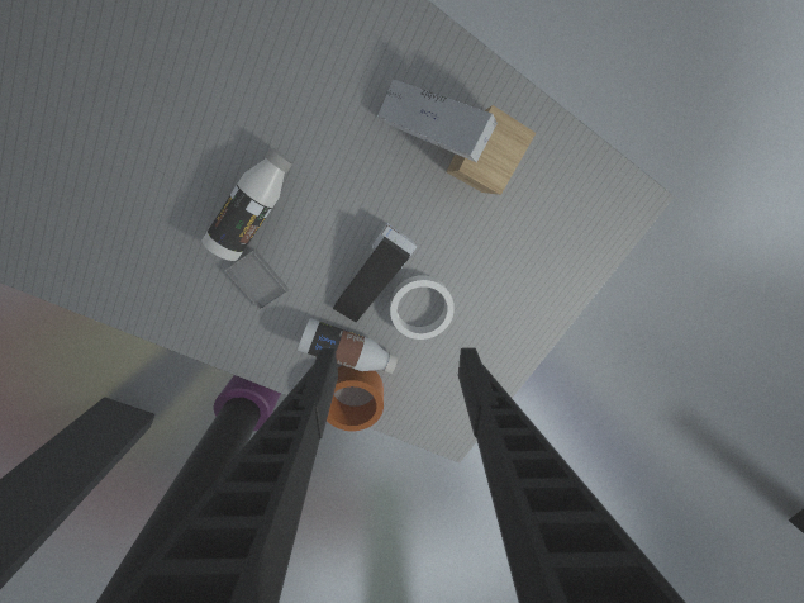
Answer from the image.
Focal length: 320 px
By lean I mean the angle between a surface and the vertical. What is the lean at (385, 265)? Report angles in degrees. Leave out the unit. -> 74
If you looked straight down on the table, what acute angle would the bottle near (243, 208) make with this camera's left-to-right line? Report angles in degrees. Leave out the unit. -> 50
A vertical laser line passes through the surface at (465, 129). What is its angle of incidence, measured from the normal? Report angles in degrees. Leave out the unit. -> 38
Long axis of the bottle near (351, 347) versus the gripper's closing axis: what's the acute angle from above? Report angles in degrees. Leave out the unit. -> 23
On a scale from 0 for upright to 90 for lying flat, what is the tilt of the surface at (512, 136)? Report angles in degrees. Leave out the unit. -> 90
